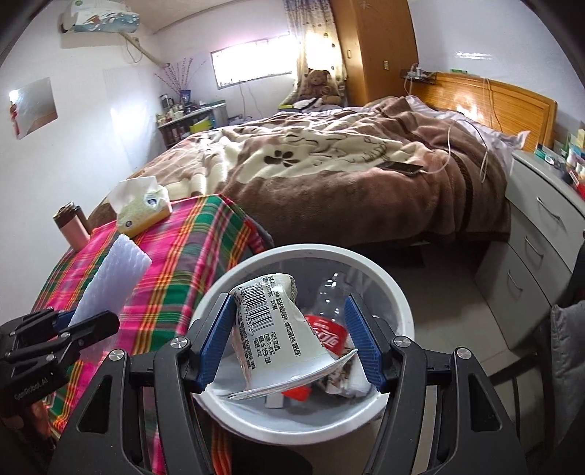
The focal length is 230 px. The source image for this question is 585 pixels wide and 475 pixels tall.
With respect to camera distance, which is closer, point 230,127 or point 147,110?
point 230,127

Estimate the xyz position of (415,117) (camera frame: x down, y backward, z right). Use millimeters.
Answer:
(-631, -873, 651)

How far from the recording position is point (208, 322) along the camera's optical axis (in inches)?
3.43

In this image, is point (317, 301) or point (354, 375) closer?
point (354, 375)

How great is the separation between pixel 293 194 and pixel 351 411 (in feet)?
1.646

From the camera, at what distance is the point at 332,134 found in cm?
74.9

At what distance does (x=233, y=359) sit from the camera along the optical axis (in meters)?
0.264

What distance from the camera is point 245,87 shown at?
2.142 meters

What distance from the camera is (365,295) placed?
0.269 m

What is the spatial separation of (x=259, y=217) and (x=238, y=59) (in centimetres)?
248.6

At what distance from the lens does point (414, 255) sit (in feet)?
2.868

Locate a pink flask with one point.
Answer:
(71, 228)

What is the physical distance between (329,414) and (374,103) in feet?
6.480

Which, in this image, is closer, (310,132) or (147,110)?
(310,132)

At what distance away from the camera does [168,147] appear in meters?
2.181

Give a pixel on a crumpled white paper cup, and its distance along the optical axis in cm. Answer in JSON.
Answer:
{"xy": [278, 329], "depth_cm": 9.6}

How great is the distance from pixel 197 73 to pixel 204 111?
2.034 feet

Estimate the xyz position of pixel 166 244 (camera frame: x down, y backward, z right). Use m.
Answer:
(0.004, -0.364, -0.217)

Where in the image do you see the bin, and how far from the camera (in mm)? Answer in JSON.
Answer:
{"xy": [310, 420], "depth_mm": 175}

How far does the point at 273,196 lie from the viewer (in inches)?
22.93
